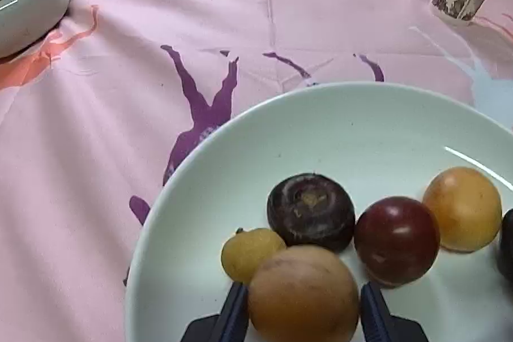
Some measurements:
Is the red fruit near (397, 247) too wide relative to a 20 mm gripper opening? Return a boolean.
true

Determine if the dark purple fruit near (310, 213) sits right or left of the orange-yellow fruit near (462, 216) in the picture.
left

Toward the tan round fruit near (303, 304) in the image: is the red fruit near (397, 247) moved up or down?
down

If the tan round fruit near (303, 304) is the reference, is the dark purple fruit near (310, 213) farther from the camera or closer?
farther

